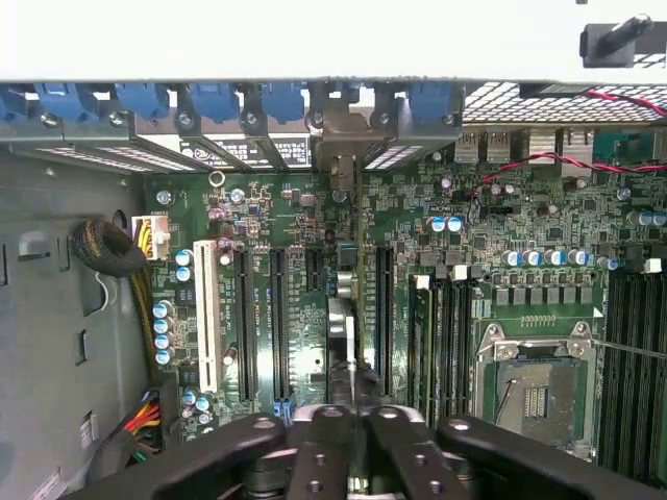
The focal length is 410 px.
- The green motherboard at pixel (521, 313) — depth?
- approximately 24.8 centimeters
- How far is the spot at pixel (324, 133) from me, looking through this camera?
- approximately 13.0 centimeters
- what is distance of the spot at pixel (151, 276) to the camera
- approximately 23.5 centimeters
- what depth is the spot at pixel (482, 474) at
- approximately 9.7 centimeters
- Who's closer to the camera, the spot at pixel (508, 117) or the spot at pixel (376, 67)?
- the spot at pixel (376, 67)
